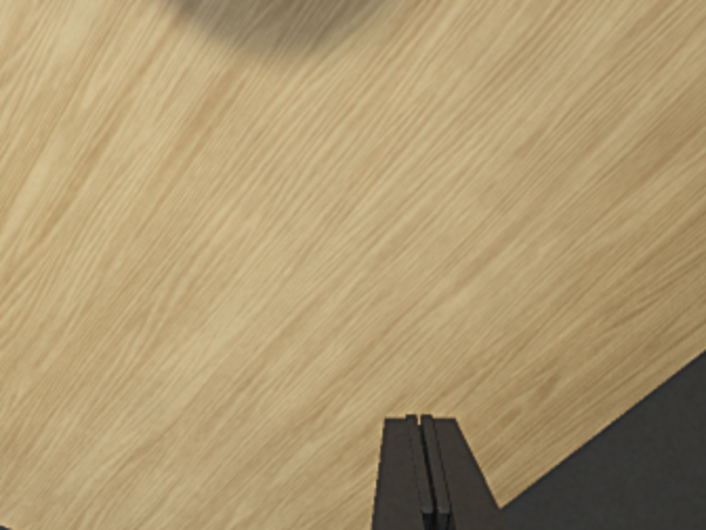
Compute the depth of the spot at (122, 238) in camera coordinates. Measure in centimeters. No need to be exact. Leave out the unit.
46
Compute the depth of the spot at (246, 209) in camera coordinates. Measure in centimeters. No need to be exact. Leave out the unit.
45
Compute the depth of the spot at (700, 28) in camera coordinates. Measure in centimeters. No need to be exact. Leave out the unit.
41
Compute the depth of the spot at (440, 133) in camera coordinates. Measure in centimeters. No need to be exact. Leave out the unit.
43
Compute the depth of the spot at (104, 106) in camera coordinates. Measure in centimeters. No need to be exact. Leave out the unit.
41
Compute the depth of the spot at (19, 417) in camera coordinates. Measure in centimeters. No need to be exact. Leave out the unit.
54
